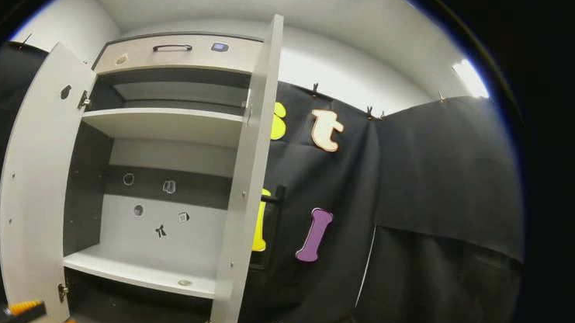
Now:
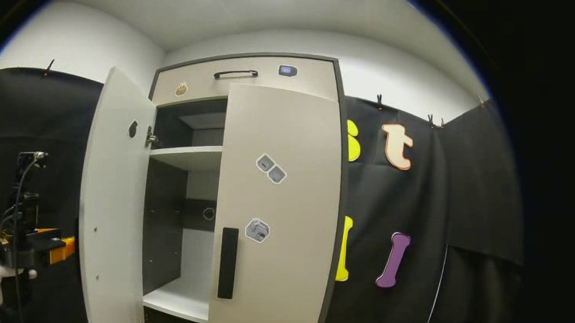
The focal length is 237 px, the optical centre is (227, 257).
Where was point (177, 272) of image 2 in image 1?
[96, 238]
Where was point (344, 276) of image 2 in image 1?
[260, 247]
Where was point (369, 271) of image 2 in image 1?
[289, 244]
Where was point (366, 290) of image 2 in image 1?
[287, 263]
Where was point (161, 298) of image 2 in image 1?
[78, 262]
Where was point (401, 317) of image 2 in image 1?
[326, 291]
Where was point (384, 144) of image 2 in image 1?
[312, 126]
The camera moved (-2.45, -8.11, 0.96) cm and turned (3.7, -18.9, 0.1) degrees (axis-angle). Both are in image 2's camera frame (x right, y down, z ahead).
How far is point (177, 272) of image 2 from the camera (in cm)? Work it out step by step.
Match in image 1: (96, 238)
Lens distortion: too large to triangulate
Depth: about 84.4 cm
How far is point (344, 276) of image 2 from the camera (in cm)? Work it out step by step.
Match in image 1: (260, 247)
Lens distortion: too large to triangulate
Depth: about 96.9 cm
